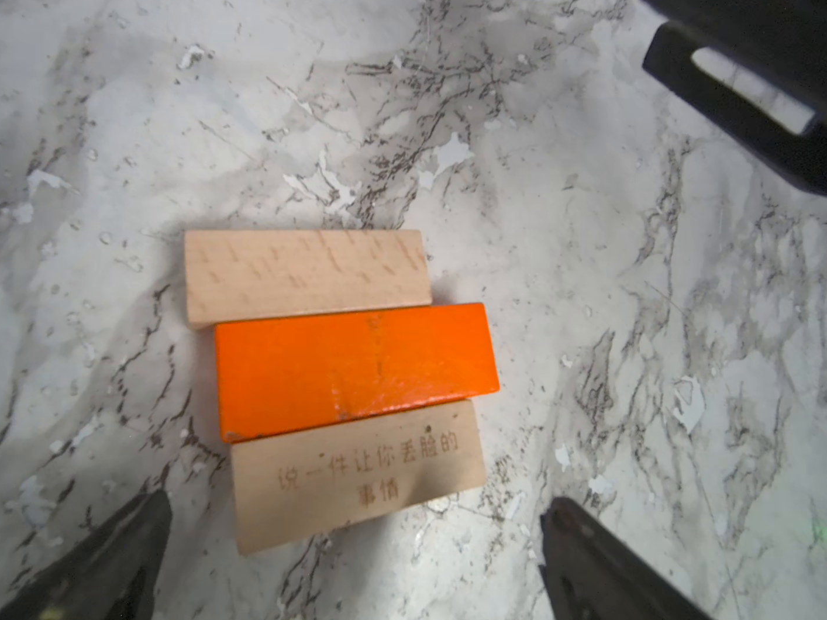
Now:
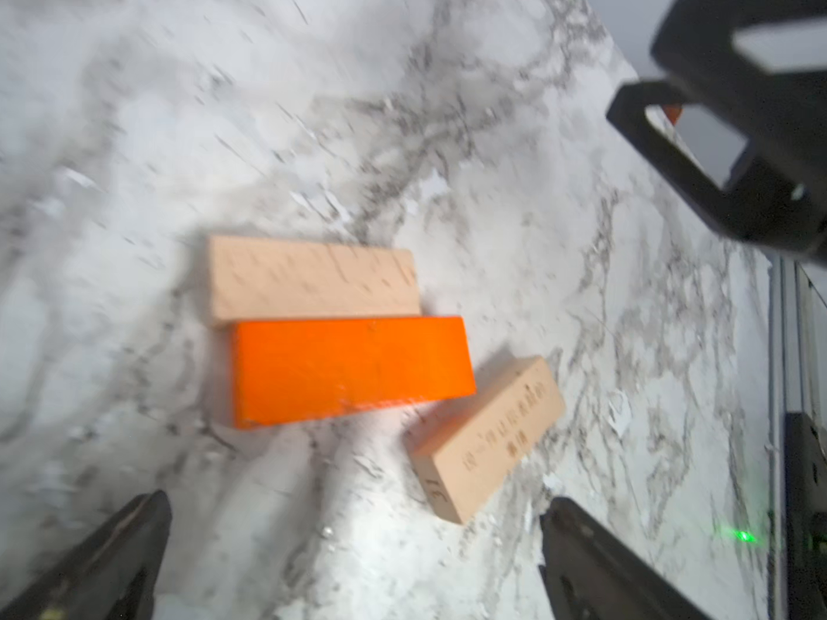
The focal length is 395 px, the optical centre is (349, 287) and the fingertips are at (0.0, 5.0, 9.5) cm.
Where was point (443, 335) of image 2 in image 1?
[459, 325]
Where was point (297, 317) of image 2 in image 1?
[283, 316]
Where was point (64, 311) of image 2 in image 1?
[39, 321]
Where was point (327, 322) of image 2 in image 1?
[318, 319]
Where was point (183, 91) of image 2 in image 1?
[160, 74]
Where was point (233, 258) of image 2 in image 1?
[209, 254]
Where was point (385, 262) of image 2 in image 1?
[387, 246]
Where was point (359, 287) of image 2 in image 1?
[357, 277]
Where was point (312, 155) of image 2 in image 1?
[306, 130]
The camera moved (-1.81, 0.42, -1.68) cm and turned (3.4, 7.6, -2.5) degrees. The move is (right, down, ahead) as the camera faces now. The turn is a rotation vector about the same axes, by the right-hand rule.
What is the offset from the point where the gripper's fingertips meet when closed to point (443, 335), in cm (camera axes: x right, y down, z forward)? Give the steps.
In image 1: (459, 325)
Lens distortion: small
With the camera's turn undone = (459, 325) rotated by (-3.4, -7.6, 2.5) degrees = (403, 351)
Shift in x = 403 - 443 = -40 px
Pixels from centre = 403 - 349 = 54 px
Depth = (focal length * move right - pixels from centre * move ahead) / shift = (395 * (-1.81) - 54 * (-1.68)) / (-40) = (-714.95 - (-90.72)) / (-40) = -624.23 / (-40) = 15.6 cm
Right of the camera = (x - centre x) * depth / focal length = (443 - 349) * 15.6 / 395 = 3.7 cm
Down from the camera = (y - centre y) * depth / focal length = (335 - 287) * 15.6 / 395 = 1.9 cm
Offset = (right, down, depth) - fingertips = (3.7, 1.9, 15.6) - (0.0, 5.0, 9.5) = (3.7, -3.1, 6.1) cm
Would the fingertips close on that exact spot? no
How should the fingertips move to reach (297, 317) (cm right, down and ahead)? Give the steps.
In image 1: (283, 316)
Lens distortion: small
With the camera's turn undone = (283, 316) rotated by (-3.4, -7.6, 2.5) degrees = (225, 337)
Shift in x = 225 - 297 = -72 px
Pixels from centre = 225 - 349 = -124 px
Depth = (focal length * move right - pixels from centre * move ahead) / shift = (395 * (-1.81) - (-124) * (-1.68)) / (-72) = (-714.95 - 208.32) / (-72) = -923.27 / (-72) = 12.8 cm
Right of the camera = (x - centre x) * depth / focal length = (297 - 349) * 12.8 / 395 = -1.7 cm
Down from the camera = (y - centre y) * depth / focal length = (317 - 287) * 12.8 / 395 = 1.0 cm
Offset = (right, down, depth) - fingertips = (-1.7, 1.0, 12.8) - (0.0, 5.0, 9.5) = (-1.7, -4.0, 3.3) cm
Would the fingertips close on that exact spot? no
